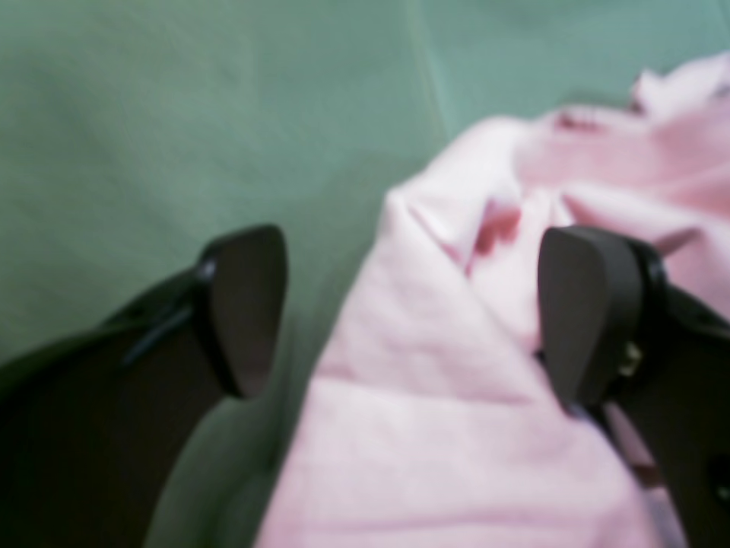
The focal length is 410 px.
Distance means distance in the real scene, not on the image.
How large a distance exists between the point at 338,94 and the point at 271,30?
38 mm

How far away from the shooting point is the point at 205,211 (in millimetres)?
152

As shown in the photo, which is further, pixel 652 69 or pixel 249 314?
pixel 652 69

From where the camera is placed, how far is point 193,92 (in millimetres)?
165

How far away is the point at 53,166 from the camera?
14.7 cm

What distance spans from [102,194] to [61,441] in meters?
0.112

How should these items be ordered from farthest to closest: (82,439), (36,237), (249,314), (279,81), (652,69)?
(652,69) → (279,81) → (36,237) → (249,314) → (82,439)

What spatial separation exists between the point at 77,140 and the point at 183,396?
0.386 feet

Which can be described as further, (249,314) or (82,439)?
(249,314)

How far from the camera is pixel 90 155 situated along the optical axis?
151 mm

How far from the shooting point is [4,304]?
132mm

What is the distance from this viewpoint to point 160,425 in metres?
0.074

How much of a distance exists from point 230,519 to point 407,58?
19.2cm

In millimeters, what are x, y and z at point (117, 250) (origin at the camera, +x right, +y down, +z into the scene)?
(-78, -7, 143)

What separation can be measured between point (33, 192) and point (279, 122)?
0.082 metres

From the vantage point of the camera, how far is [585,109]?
0.200 metres

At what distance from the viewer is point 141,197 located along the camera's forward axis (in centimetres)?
15.0

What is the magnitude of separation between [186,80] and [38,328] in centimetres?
9.9

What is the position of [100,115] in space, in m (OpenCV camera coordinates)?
(-0.091, -0.055, 0.156)

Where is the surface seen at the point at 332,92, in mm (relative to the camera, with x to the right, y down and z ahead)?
(-13, -76, 176)

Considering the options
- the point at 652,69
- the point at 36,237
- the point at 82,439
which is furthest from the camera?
the point at 652,69

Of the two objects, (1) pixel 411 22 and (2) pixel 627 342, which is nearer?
(2) pixel 627 342

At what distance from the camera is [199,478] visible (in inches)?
5.02
